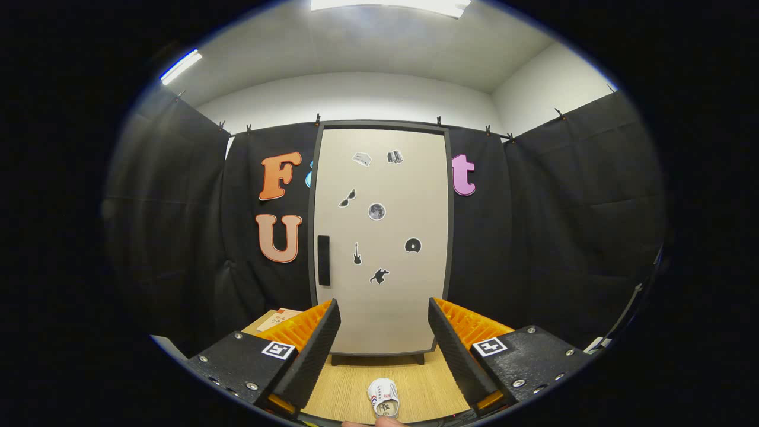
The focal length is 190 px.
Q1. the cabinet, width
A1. My estimate is 363 millimeters.

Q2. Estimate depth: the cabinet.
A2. 471 millimeters.

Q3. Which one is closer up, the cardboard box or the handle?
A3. The handle, I think.

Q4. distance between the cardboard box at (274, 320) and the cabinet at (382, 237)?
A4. Around 671 millimeters, point to point.

